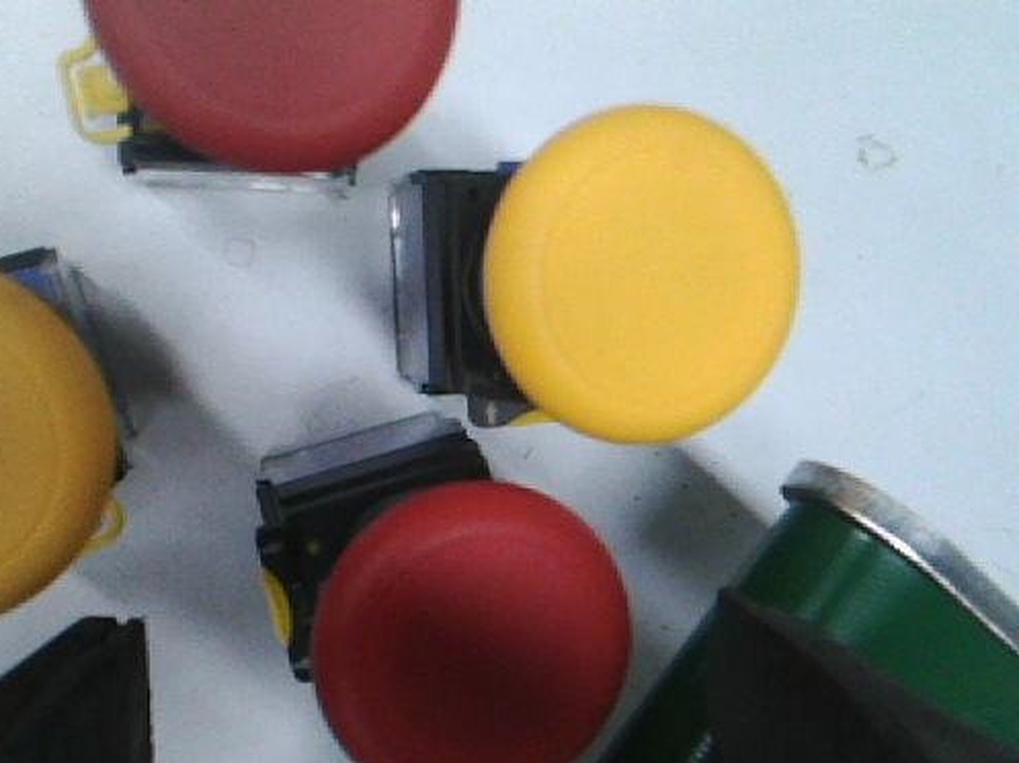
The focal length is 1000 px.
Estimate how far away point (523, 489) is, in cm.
11.7
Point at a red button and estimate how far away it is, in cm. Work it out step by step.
Pixel: (472, 624)
Edge pixels: (314, 643), (628, 643)
Apparent size = 628 - 314 = 314 px
Physical size ≈ 3.7 cm
Depth = focal length × physical size / apparent size = 1000 × 3.7 / 314 = 11.8 cm
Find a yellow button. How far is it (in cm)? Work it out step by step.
Pixel: (640, 261)
Edge pixels: (640, 105), (640, 439)
Apparent size = 439 - 105 = 334 px
Physical size ≈ 3.8 cm
Depth = focal length × physical size / apparent size = 1000 × 3.8 / 334 = 11.4 cm
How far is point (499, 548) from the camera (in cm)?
11.3
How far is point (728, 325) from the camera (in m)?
0.117
